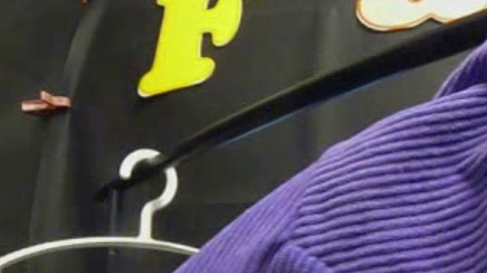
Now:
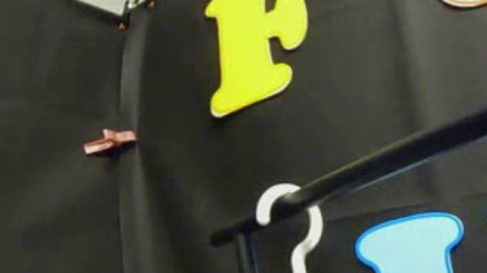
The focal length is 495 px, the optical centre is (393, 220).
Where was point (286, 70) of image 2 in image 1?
[209, 64]
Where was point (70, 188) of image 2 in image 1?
[1, 138]
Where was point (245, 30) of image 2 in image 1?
[185, 22]
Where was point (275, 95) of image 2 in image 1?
[195, 85]
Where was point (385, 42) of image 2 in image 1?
[300, 52]
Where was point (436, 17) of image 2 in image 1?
[351, 36]
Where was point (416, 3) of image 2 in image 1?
[337, 20]
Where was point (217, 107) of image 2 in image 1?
[144, 88]
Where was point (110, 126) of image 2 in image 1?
[49, 89]
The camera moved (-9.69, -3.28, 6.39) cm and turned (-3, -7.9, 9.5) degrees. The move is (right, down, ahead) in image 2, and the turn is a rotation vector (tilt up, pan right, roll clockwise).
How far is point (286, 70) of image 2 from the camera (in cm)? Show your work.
Match in image 1: (209, 64)
Lens distortion: too large to triangulate
Depth by eye ≈ 81.2 cm
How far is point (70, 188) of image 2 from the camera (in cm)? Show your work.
Match in image 1: (1, 138)
Lens distortion: too large to triangulate
Depth by eye ≈ 82.9 cm
